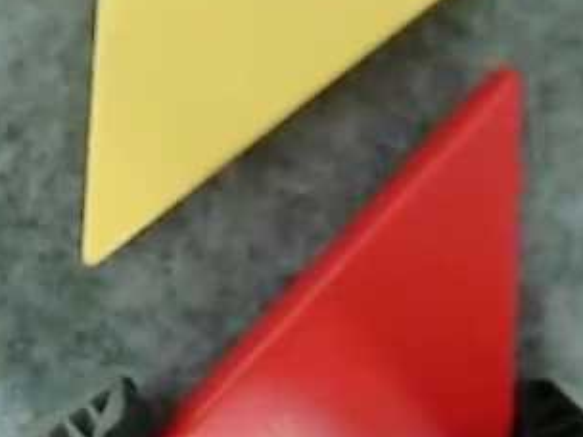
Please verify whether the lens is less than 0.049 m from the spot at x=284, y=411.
No.
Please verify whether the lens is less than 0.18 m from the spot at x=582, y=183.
Yes.
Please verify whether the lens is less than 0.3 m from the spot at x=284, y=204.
Yes.
